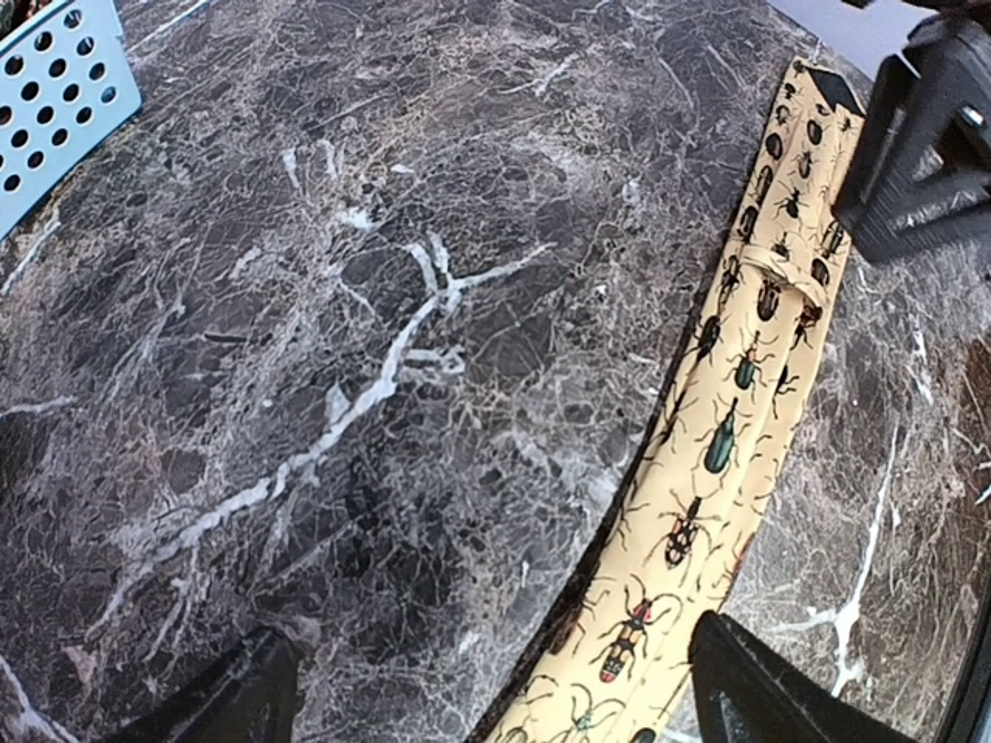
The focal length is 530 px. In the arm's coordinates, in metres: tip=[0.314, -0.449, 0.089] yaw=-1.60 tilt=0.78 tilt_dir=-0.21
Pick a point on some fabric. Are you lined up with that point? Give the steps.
Fabric: at (610, 680)
Going straight down, the gripper lands at: (456, 616)
Offset right in the image ~ 0.048 m
Offset up in the image ~ -0.024 m
Image right, in the arm's axes = (cos(yaw), sin(yaw)) = (cos(-1.60), sin(-1.60)) = (-0.029, -1.000)
Image up, in the arm's axes = (-sin(yaw), cos(yaw)) = (1.000, -0.029)
Move = offset right * image right + offset up * image up = 0.048 * (-0.029, -1.000) + (-0.024) * (1.000, -0.029) = (-0.025, -0.047) m
Target = tip + move = (0.314, -0.449) + (-0.025, -0.047) = (0.289, -0.496) m
Distance to move = sqrt((-0.025)**2 + (-0.047)**2) = 0.053 m
Lined up (within 0.02 m)? 0.053 >= 0.02, so no
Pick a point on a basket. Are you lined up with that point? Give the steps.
Basket: at (70, 92)
Going straight down, the gripper lands at: (456, 616)
Offset right in the image ~ -0.176 m
Offset up in the image ~ 0.190 m
Image right, in the arm's axes = (cos(yaw), sin(yaw)) = (cos(-1.60), sin(-1.60)) = (-0.029, -1.000)
Image up, in the arm's axes = (-sin(yaw), cos(yaw)) = (1.000, -0.029)
Move = offset right * image right + offset up * image up = -0.176 * (-0.029, -1.000) + 0.190 * (1.000, -0.029) = (0.195, 0.170) m
Target = tip + move = (0.314, -0.449) + (0.195, 0.170) = (0.509, -0.279) m
Distance to move = sqrt(0.195**2 + 0.170**2) = 0.259 m
Lined up (within 0.02 m)? 0.259 >= 0.02, so no
